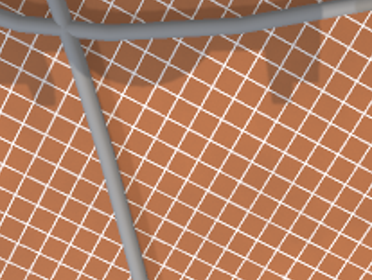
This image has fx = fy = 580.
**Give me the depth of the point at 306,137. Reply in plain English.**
Close to 24 cm.

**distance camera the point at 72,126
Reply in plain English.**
Looks like 24 cm.

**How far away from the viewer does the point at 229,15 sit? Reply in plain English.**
Estimated at 22 cm.

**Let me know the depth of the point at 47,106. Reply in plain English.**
It's about 23 cm away.

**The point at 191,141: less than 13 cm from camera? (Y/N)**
N

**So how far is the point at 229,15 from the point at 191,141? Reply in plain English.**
Approximately 5 cm.

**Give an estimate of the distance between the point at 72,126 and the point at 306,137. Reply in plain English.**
roughly 9 cm

